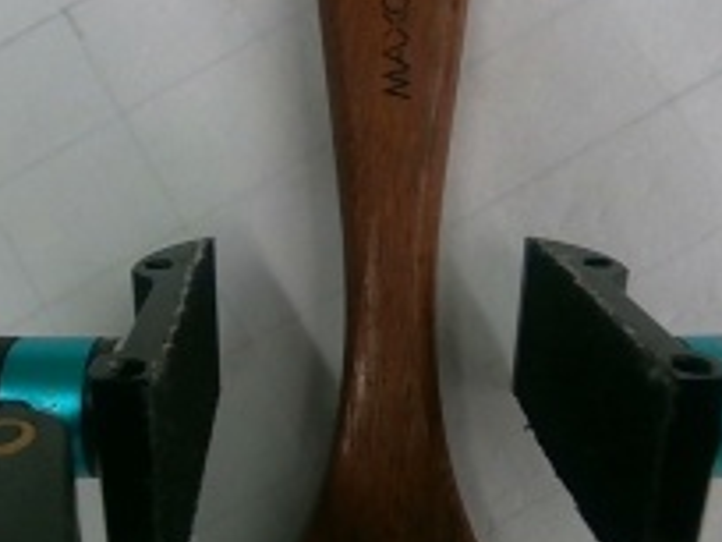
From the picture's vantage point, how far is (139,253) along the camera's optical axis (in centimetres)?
11.1

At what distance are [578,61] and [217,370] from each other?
7.0 centimetres

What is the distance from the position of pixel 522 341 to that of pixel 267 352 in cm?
3.6

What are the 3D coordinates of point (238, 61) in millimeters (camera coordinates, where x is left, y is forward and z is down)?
(19, 115, -32)

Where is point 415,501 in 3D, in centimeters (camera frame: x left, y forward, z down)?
(-0.6, 8.7, 2.6)

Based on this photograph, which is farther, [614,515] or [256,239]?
[256,239]

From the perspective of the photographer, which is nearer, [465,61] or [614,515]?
[614,515]

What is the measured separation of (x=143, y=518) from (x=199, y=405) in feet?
0.06

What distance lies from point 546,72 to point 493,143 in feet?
0.04

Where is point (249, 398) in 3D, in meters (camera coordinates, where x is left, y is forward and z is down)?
(0.016, 0.110, 0.018)

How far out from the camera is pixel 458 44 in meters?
0.09

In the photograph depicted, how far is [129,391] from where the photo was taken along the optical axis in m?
0.07

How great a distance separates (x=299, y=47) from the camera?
115 millimetres

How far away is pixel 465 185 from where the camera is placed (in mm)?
114

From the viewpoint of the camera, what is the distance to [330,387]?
111 mm

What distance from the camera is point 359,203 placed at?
3.44 inches

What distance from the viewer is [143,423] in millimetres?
66

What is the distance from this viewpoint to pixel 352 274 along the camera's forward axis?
0.09m
